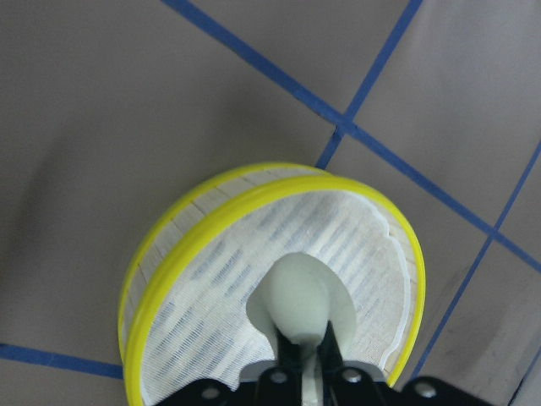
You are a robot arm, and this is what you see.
Query: What is the full left/right, up/down, forward/back move of the jaws toward the bun at pixel (297, 294), in meters?
Result: Looks like 0.002 m left, 0.022 m up and 0.003 m back.
